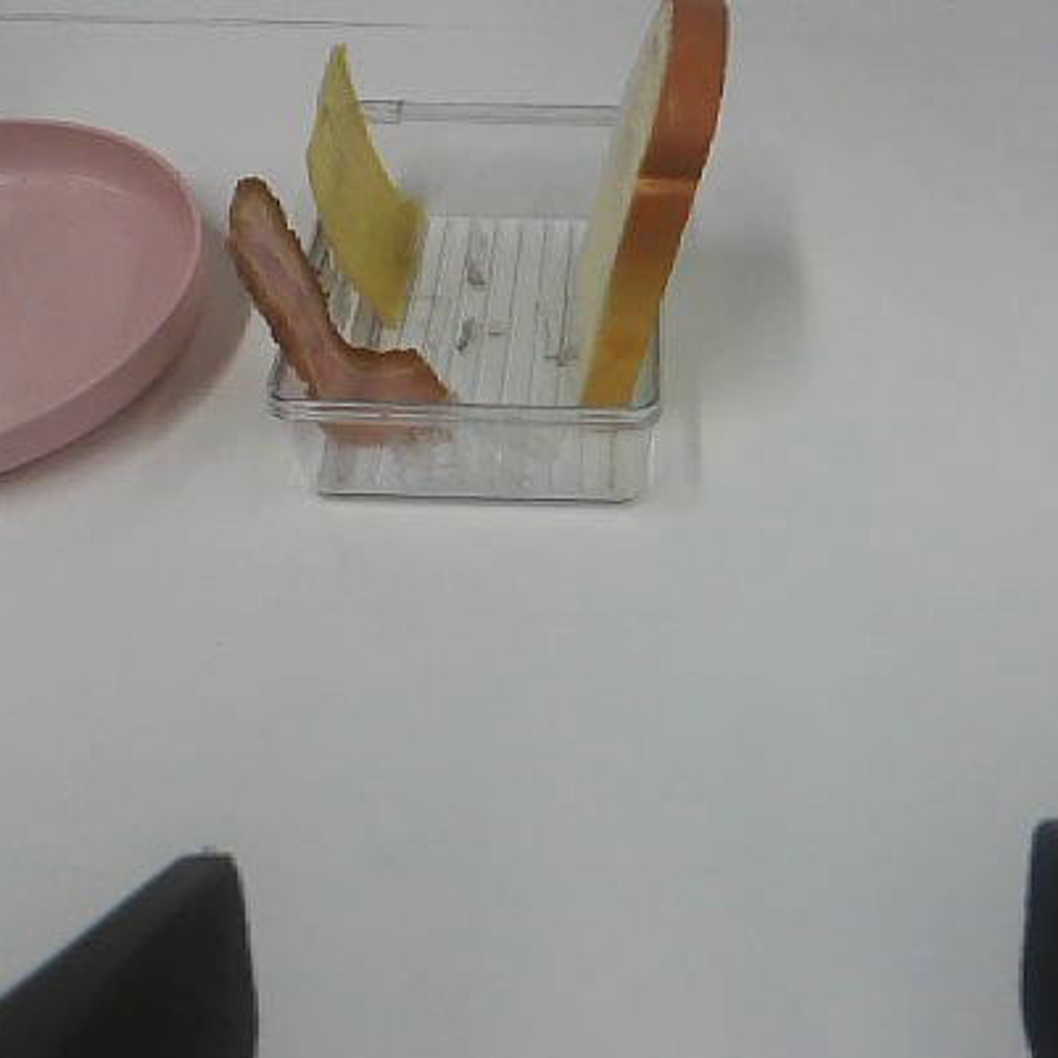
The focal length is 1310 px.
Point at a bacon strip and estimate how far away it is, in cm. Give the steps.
Position in the image: (280, 278)
Opposite edges: (229, 223), (392, 403)
Apparent size = √((392 − 229)² + (403 − 223)²) = 243 px
Real size ≈ 7.9 cm
Distance from the camera = focal length × real size ÷ apparent size = 1310 × 7.9 ÷ 243 = 42.6 cm
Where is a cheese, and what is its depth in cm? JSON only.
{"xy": [373, 225], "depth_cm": 53.3}
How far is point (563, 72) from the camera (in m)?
0.655
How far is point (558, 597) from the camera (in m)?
0.447
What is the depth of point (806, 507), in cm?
47.3
